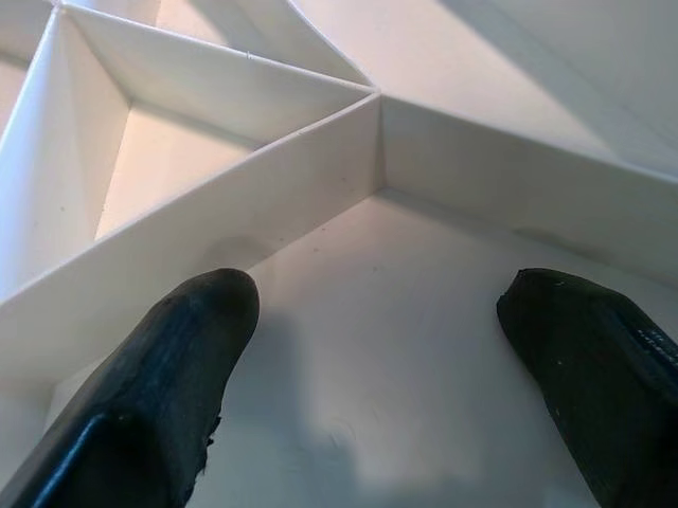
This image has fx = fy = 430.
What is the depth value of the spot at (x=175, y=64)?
About 11.9 centimeters.
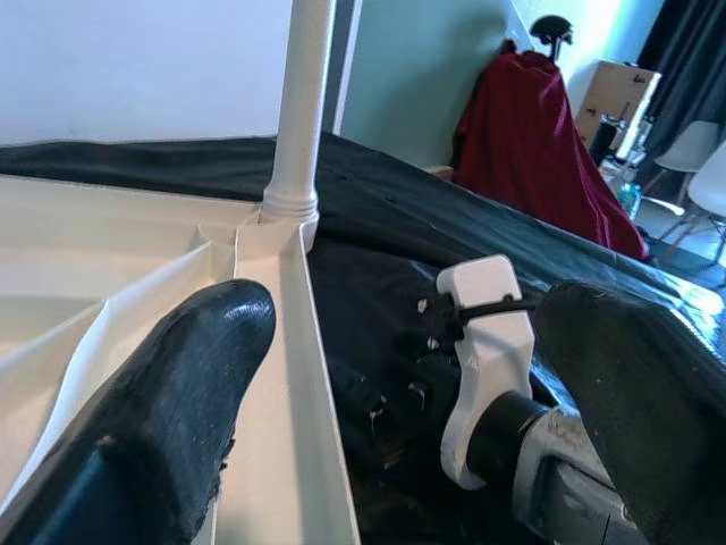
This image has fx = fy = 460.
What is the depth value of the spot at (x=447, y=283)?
About 23.1 centimeters.
